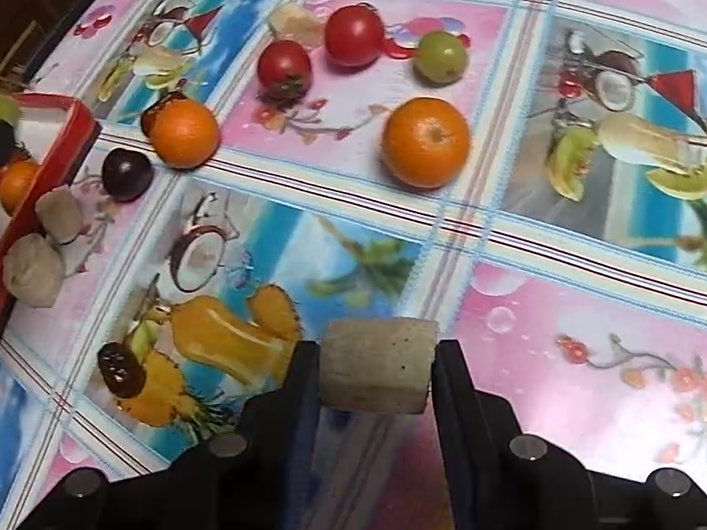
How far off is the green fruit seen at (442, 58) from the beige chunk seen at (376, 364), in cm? 14.4
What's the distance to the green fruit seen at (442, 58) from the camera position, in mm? 200
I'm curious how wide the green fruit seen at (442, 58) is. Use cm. 2.4
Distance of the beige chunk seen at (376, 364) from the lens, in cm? 10.7
